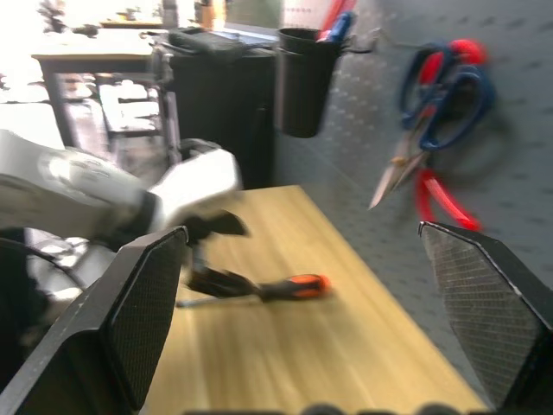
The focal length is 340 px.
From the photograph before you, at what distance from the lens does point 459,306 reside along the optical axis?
0.09 meters

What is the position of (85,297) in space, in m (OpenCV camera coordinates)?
(-0.037, 0.018, 0.066)

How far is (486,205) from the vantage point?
27.0cm

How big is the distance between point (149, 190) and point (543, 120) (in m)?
0.30

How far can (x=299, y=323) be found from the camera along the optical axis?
0.38 m

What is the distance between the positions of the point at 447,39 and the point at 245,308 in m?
0.33

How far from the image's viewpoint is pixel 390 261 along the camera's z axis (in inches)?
16.07

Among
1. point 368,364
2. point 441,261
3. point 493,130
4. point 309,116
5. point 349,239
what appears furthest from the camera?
point 349,239

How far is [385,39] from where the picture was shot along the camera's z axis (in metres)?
0.36

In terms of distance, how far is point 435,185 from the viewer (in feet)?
1.03

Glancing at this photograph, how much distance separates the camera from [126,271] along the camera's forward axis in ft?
0.24

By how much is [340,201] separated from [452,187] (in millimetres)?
219

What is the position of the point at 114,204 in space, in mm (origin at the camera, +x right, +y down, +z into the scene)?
(-117, -2, 252)

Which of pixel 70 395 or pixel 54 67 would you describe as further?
pixel 54 67

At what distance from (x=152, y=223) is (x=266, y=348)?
0.572 ft

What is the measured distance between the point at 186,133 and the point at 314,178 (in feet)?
1.27

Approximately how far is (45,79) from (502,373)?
4.527 ft

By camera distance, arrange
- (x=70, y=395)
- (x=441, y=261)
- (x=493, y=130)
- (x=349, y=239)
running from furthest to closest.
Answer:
(x=349, y=239), (x=493, y=130), (x=441, y=261), (x=70, y=395)

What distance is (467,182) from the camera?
284 mm

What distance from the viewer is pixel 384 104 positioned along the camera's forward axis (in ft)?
1.24

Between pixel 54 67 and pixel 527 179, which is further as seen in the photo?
pixel 54 67

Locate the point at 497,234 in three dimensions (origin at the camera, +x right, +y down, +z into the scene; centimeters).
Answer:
(17.8, 2.2, 26.6)

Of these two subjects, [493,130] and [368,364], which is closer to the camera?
[493,130]
